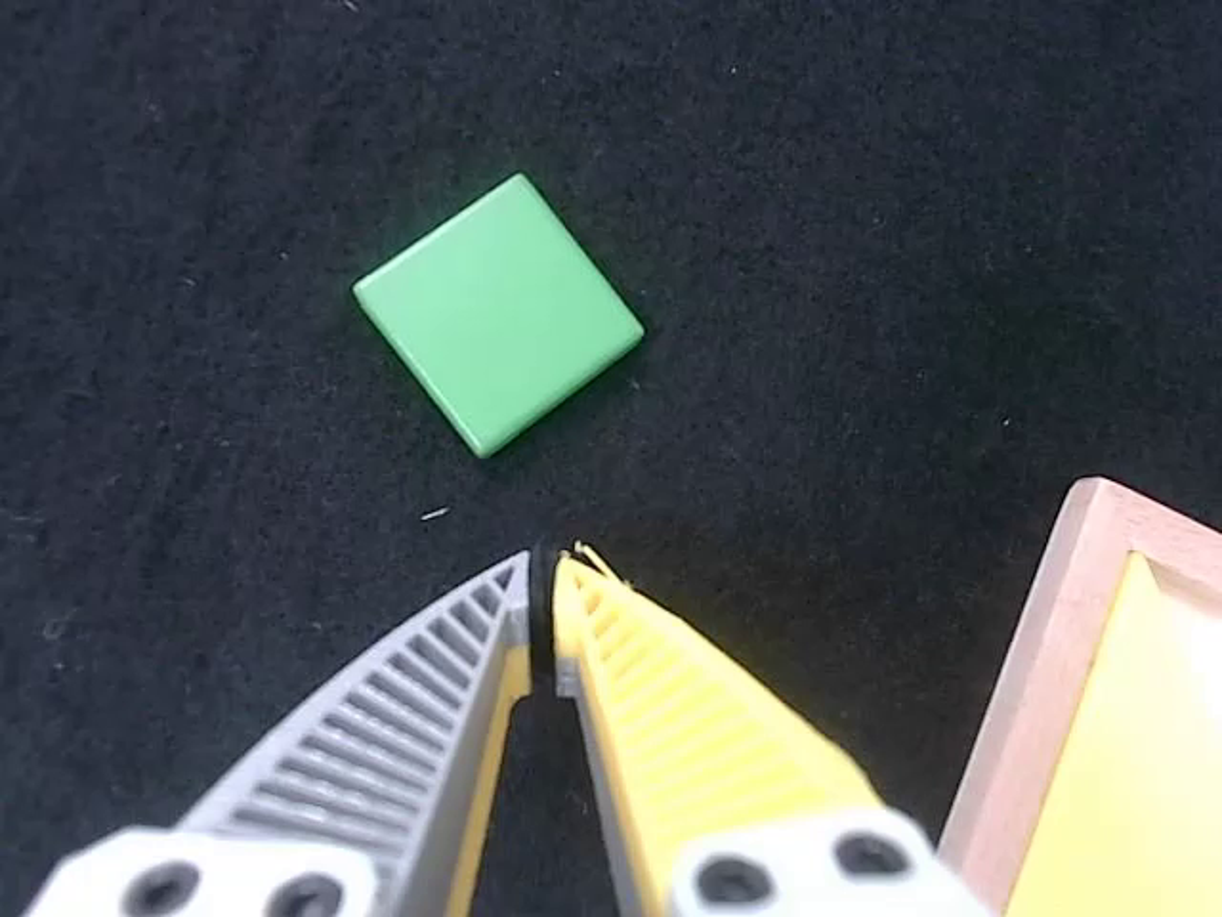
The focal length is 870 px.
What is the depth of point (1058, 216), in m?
0.164
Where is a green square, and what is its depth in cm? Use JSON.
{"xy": [499, 316], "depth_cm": 14.4}
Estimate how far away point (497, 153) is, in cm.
15.4
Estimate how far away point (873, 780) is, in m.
0.149
